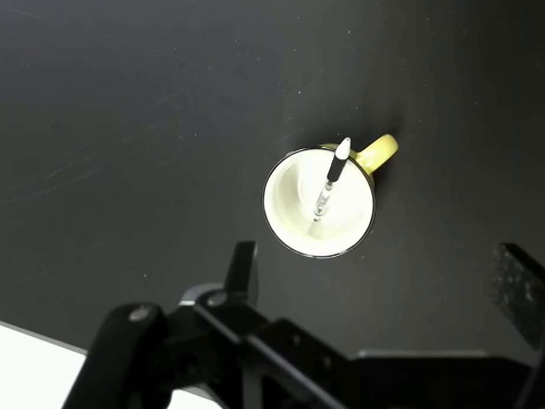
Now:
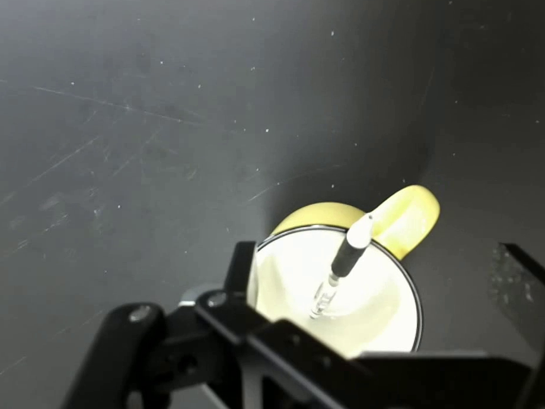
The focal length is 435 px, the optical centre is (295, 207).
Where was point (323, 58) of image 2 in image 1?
[341, 47]
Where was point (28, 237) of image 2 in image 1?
[132, 150]
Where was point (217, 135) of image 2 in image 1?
[266, 92]
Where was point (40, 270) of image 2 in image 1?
[137, 173]
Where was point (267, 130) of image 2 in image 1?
[299, 91]
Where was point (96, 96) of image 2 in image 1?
[190, 58]
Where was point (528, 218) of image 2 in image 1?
[466, 169]
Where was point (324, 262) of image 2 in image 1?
[323, 169]
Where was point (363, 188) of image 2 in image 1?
[359, 137]
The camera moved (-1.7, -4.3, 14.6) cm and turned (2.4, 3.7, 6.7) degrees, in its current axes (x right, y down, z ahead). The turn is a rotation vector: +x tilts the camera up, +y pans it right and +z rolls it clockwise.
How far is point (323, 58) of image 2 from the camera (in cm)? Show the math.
Match in image 1: (341, 47)
Lens distortion: small
Corrected for the turn = (341, 47) rotated by (-2.4, -3.7, -6.7) degrees = (295, 65)
Shift in x = 295 − 323 = -28 px
Pixels from centre = 295 − 295 = 0 px
Depth = (focal length × move right − pixels from centre × move ahead) / shift = (435 × (-1.7) − 0 × 14.6) / (-28) = (-739.5 − 0) / (-28) = -739.5 / (-28) = 26.4 cm
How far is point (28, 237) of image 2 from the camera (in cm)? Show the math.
Match in image 1: (132, 150)
Lens distortion: small
Corrected for the turn = (132, 150) rotated by (-2.4, -3.7, -6.7) degrees = (95, 189)
Shift in x = 95 − 28 = 67 px
Pixels from centre = 95 − 295 = -200 px
Depth = (focal length × move right − pixels from centre × move ahead) / shift = (435 × (-1.7) − (-200) × 14.6) / 67 = (-739.5 − (-2920)) / 67 = 2180.5 / 67 = 32.5 cm
